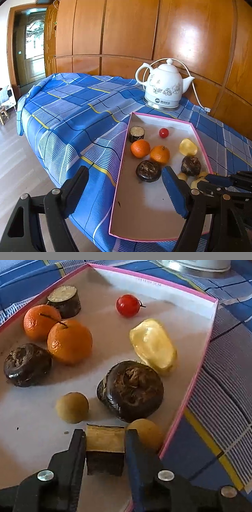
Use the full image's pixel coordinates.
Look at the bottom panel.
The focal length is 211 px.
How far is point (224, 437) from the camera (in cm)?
15.2
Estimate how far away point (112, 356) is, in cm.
20.1
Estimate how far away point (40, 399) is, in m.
0.178
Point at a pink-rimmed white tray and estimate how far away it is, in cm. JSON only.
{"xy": [192, 359], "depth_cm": 19.4}
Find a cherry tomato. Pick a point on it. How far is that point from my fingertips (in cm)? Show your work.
Where the fingertips would meet: pixel (106, 437), depth ~ 12.9 cm
Cherry tomato: pixel (127, 305), depth ~ 22.2 cm
Ahead = object depth - fingertip depth = 22.2 - 12.9 = 9.3 cm
Right of the fingertips ~ 2.4 cm
Down from the fingertips ~ -11.7 cm
Distance = sqrt(ahead**2 + right**2 + down**2) = sqrt(9.3**2 + 2.4**2 + (-11.7)**2) = 15.1 cm
